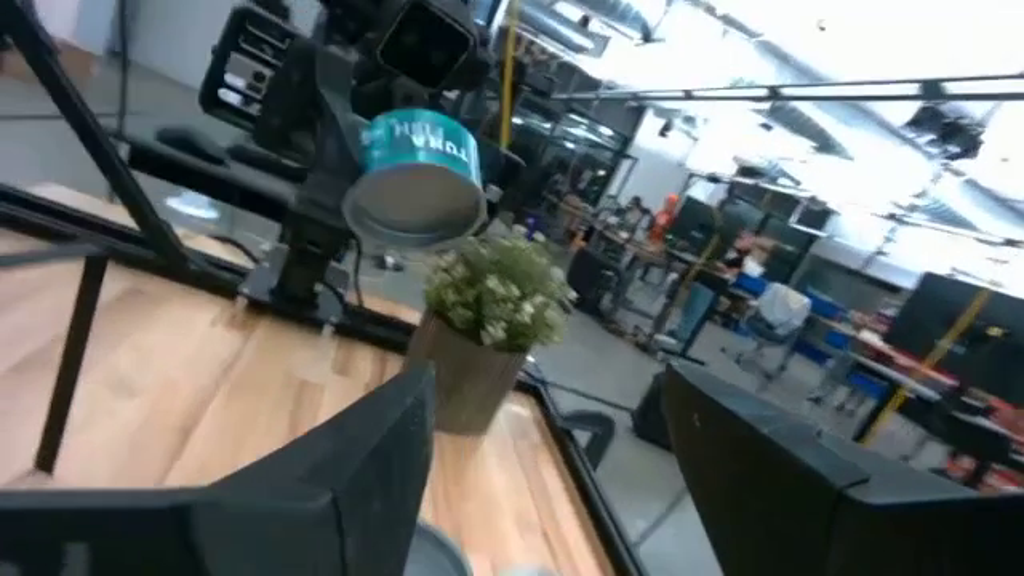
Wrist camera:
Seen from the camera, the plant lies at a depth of 513 mm.
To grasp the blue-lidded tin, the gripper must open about 52 mm.
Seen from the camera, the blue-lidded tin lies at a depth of 240 mm.
